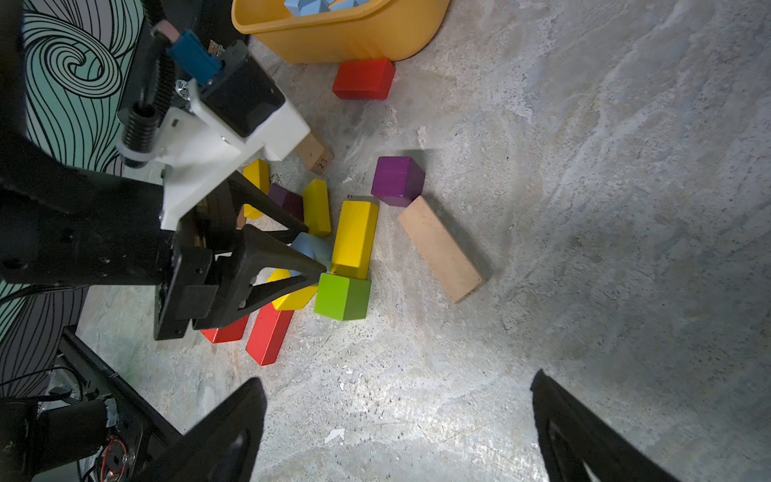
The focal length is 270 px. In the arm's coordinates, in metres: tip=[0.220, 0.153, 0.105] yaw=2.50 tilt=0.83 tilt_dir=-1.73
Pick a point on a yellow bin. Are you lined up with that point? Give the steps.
Yellow bin: pixel (381, 29)
Where the gripper would land, going straight down: (462, 354)
Gap right in the image: about -0.040 m
Gap up in the image: about 0.227 m
Image right, in the arm's axes = (cos(yaw), sin(yaw)) = (cos(2.50), sin(2.50)) = (-0.801, 0.598)
Image up, in the arm's axes = (-sin(yaw), cos(yaw)) = (-0.598, -0.801)
Move = gap right * image right + gap up * image up = -0.040 * (-0.801, 0.598) + 0.227 * (-0.598, -0.801) = (-0.104, -0.206) m
New position = tip + move = (0.220, 0.153) + (-0.104, -0.206) = (0.116, -0.053) m
Distance to move = sqrt((-0.104)^2 + (-0.206)^2) = 0.231 m
Lined up (within 0.02 m)? 0.231 >= 0.02, so no
